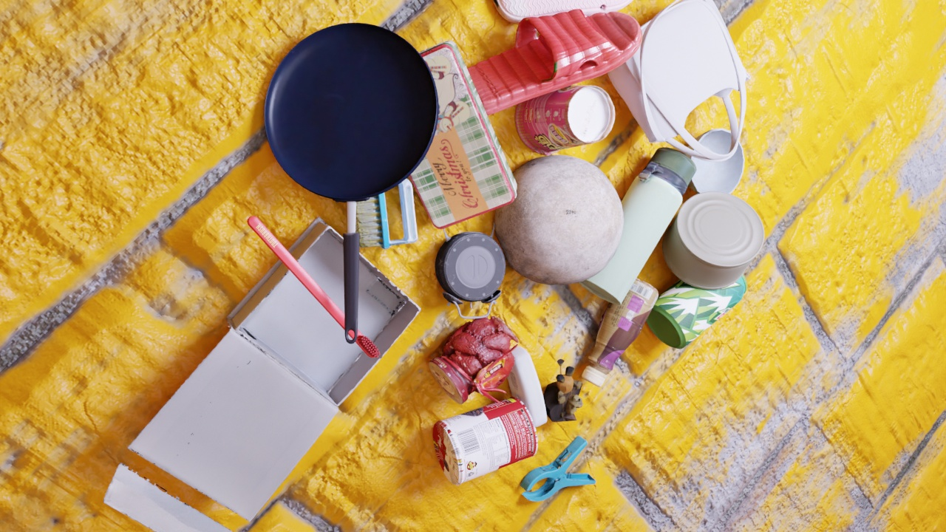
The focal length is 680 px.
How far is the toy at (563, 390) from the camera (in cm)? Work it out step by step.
Edge pixels: (562, 359), (562, 421)
Actual span across the view ≈ 8.9 cm
Span in pixels = 421 - 359 = 62 px
Distance = focal length * actual span / span in pixels = 680 * 8.9 / 62 = 97.6 cm
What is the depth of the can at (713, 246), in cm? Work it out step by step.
Edge pixels: (662, 240), (764, 240)
Actual span across the view ≈ 15.0 cm
Span in pixels = 764 - 662 = 102 px
Distance = focal length * actual span / span in pixels = 680 * 15.0 / 102 = 100.0 cm
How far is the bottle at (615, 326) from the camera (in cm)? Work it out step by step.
Edge pixels: (644, 281), (590, 382)
Actual span across the view ≈ 16.9 cm
Span in pixels = sqrt((644 - 590)^2 + (382 - 281)^2) = 115 px
Distance = focal length * actual span / span in pixels = 680 * 16.9 / 115 = 99.9 cm
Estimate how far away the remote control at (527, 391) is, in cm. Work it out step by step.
Edge pixels: (515, 347), (537, 427)
Actual span across the view ≈ 11.6 cm
Span in pixels = sqrt((537 - 515)^2 + (427 - 347)^2) = 83 px
Distance = focal length * actual span / span in pixels = 680 * 11.6 / 83 = 95.0 cm
